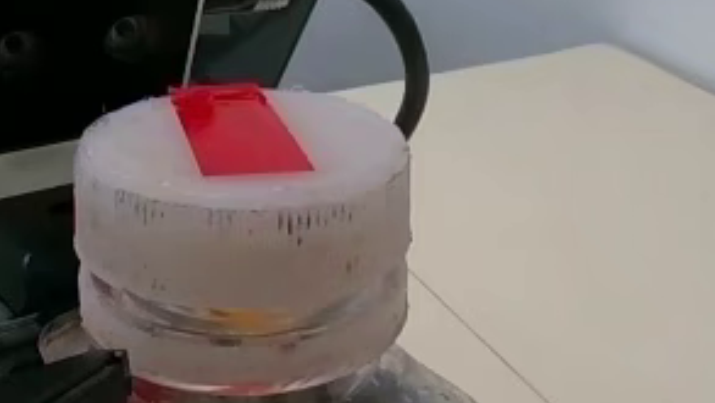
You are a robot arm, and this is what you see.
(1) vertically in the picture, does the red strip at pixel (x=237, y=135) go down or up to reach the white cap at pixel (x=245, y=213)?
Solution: down
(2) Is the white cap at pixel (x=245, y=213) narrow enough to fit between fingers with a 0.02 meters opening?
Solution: no
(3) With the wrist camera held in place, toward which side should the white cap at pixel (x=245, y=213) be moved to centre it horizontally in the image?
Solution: right
